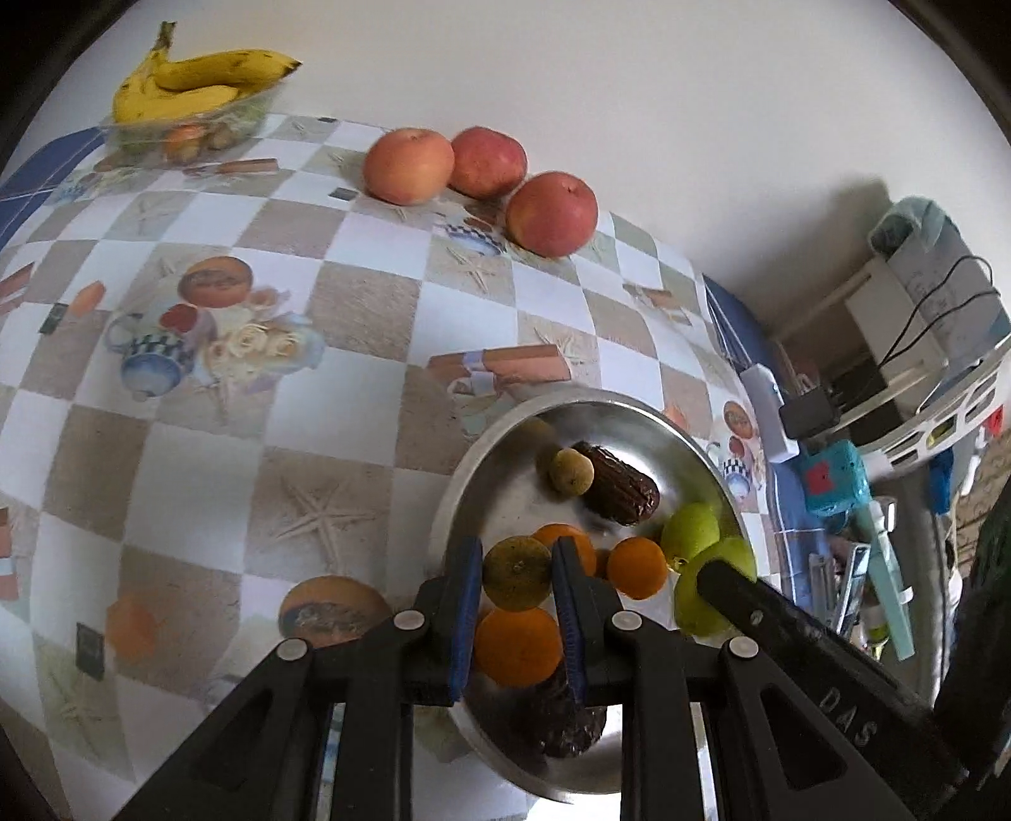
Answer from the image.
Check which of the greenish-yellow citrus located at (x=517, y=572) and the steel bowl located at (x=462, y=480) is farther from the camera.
steel bowl
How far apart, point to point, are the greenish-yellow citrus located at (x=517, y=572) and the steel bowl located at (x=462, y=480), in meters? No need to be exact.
0.05
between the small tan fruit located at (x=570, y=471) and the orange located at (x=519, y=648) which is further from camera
small tan fruit
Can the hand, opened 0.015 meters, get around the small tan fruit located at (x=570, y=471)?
Nope.
